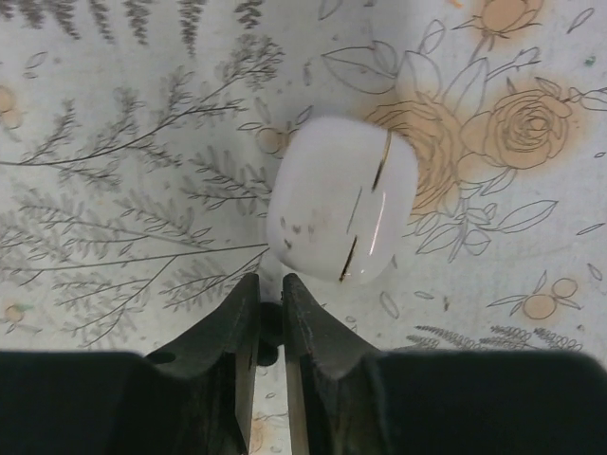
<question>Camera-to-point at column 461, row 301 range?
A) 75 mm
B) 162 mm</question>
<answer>B) 162 mm</answer>
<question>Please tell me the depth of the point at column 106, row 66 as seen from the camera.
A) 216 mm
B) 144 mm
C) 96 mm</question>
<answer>B) 144 mm</answer>
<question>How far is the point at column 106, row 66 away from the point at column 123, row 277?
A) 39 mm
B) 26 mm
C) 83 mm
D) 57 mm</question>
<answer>C) 83 mm</answer>
